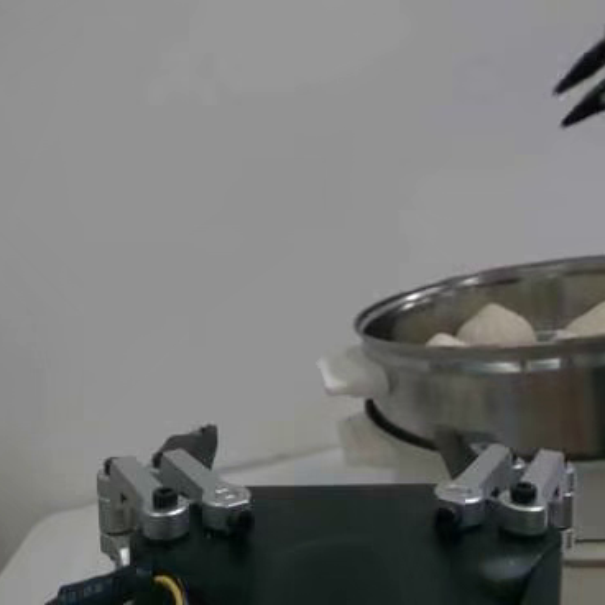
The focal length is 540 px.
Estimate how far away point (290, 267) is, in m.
0.70
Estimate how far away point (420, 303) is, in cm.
50.9
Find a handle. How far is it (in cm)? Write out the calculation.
Position in the image: (354, 377)
Opposite edges: (324, 385), (380, 367)
Size in pixels = sqrt((380 - 324)^2 + (385 - 367)^2) = 59 px
Real size: about 4.3 cm
Depth = focal length * real size / size in pixels = 540 * 4.3 / 59 = 39.4 cm
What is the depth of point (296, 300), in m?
0.71
